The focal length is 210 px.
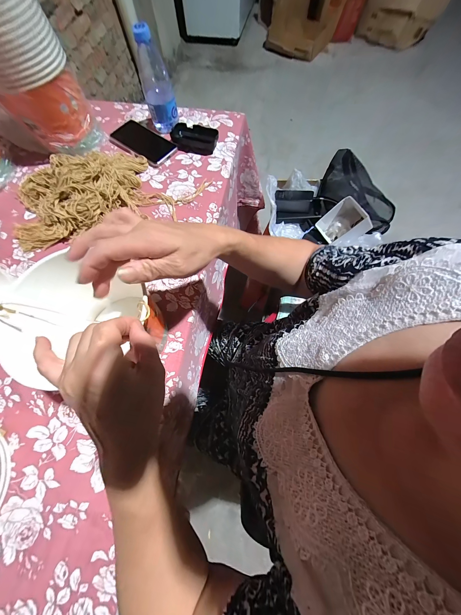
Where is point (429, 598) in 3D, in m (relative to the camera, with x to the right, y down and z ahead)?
(0.100, 0.147, 0.107)

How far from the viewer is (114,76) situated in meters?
1.62

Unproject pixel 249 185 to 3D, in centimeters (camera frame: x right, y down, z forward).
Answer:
(6.5, -41.3, 71.8)

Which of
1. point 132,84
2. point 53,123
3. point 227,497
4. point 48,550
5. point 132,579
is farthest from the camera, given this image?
point 132,84

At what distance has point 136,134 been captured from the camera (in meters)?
0.55

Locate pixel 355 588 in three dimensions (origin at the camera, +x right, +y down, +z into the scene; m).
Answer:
(0.074, 0.166, 0.125)

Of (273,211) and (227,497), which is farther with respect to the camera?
(227,497)

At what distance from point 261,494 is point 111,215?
333mm

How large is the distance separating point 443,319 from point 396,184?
5.598 ft

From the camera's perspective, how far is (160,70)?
0.46 metres

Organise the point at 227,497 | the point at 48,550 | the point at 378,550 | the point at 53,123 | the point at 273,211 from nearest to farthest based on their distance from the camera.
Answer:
the point at 378,550
the point at 48,550
the point at 53,123
the point at 273,211
the point at 227,497

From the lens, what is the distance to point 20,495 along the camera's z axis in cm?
29.1

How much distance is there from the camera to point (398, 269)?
0.20 metres

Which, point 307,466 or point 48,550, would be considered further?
point 48,550

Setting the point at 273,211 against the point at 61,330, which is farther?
the point at 273,211

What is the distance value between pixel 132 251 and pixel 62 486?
34.7cm

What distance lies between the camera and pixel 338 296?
0.836ft

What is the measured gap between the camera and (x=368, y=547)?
0.13m

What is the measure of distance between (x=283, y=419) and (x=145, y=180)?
0.54 metres

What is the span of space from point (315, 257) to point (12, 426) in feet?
1.72

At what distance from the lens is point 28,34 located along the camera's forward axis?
35.7 cm

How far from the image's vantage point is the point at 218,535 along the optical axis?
0.84 m
